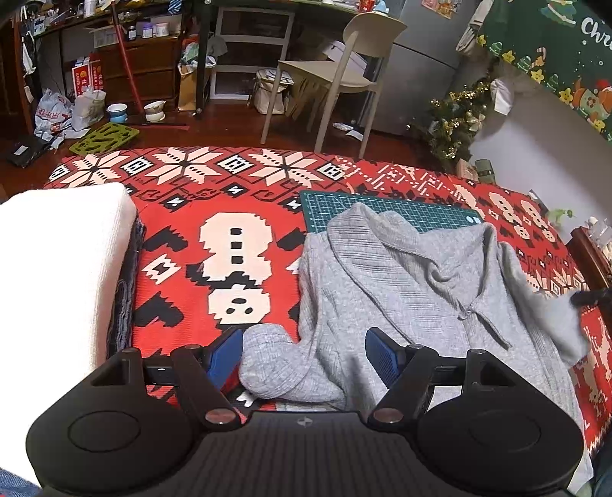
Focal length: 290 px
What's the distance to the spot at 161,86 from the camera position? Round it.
approx. 121 cm
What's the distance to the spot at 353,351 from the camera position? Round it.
approx. 20 cm
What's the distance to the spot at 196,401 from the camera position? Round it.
approx. 6 cm
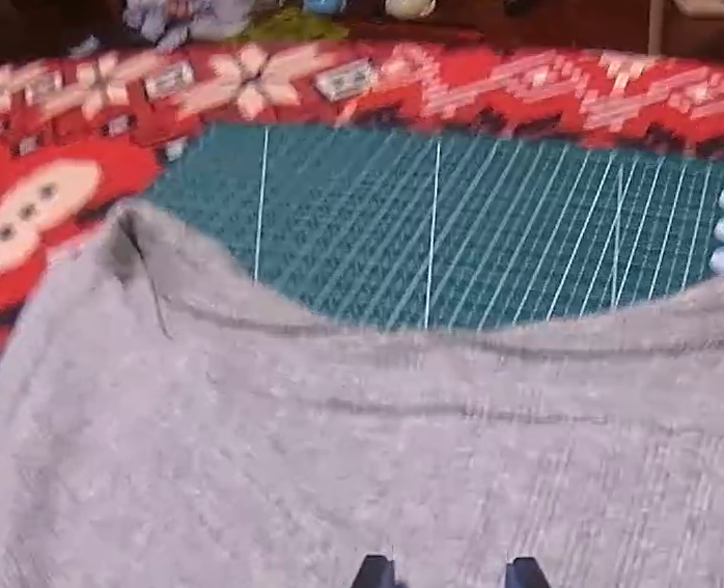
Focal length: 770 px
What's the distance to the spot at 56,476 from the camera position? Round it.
approx. 22 cm
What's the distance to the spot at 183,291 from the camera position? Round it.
approx. 27 cm
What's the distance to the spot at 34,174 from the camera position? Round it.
approx. 42 cm
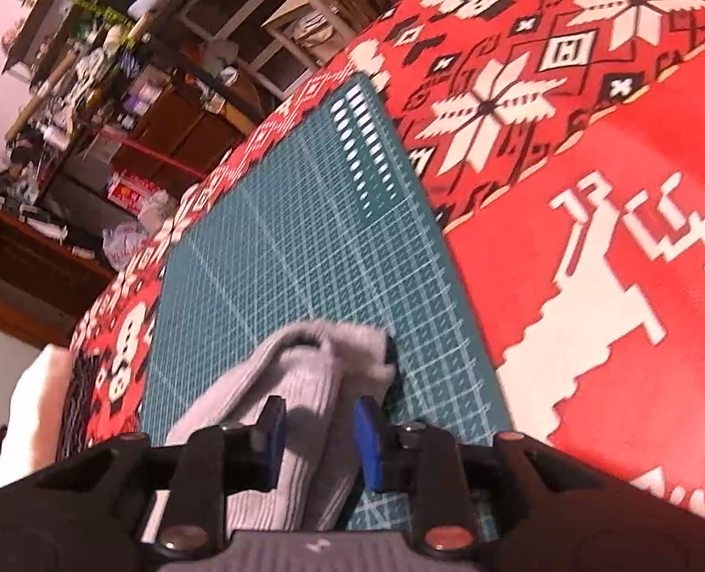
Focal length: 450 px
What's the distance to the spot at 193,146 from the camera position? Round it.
approx. 183 cm
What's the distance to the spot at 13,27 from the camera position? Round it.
approx. 142 cm
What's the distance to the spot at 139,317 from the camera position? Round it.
approx. 47 cm
